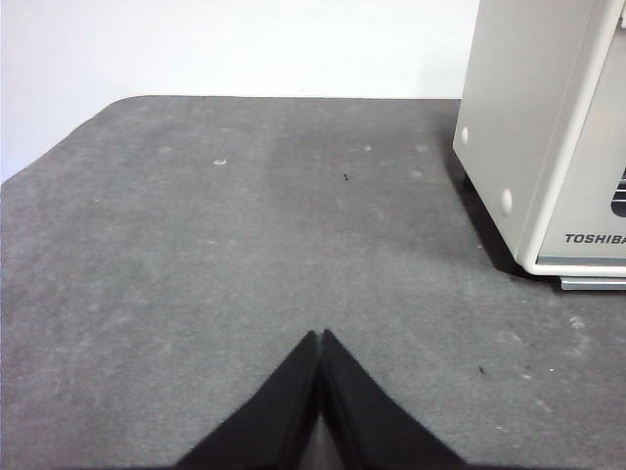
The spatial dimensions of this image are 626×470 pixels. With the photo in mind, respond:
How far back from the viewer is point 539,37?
0.273 meters

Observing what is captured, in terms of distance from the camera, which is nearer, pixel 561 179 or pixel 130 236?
pixel 561 179

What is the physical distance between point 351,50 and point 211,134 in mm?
256

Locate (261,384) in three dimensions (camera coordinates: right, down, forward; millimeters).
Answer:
(-33, 84, 252)

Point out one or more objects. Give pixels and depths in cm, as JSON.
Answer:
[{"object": "Toshiba toaster oven", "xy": [548, 128], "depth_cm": 26.1}]

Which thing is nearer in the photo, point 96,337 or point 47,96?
point 96,337

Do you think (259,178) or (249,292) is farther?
(259,178)

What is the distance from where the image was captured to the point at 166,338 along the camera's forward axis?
28.2 centimetres

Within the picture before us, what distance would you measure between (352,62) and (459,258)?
1.426ft

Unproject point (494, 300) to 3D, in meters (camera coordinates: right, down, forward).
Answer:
(0.122, 0.045, 0.314)

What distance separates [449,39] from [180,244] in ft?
1.686

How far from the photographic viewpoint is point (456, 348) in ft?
0.907

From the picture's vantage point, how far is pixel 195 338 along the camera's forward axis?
281 millimetres

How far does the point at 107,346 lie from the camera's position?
276 millimetres

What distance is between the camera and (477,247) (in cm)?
36.7

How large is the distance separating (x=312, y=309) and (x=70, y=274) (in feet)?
0.604

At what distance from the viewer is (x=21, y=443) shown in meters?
0.221

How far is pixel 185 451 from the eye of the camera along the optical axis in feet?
0.720
